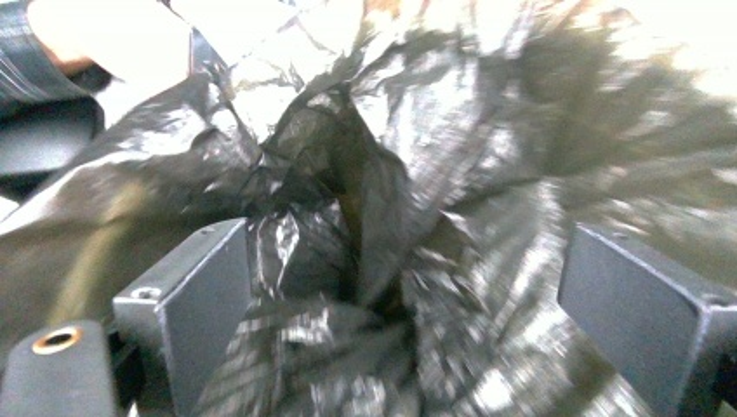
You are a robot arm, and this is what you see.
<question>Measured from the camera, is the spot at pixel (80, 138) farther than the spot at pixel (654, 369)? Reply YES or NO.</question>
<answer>YES</answer>
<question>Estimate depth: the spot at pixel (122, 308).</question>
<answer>About 61mm</answer>
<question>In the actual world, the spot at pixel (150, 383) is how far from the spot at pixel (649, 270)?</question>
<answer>About 93mm</answer>
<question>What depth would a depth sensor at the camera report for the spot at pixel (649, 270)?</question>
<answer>About 71mm</answer>
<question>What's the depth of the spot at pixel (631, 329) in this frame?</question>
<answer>About 76mm</answer>
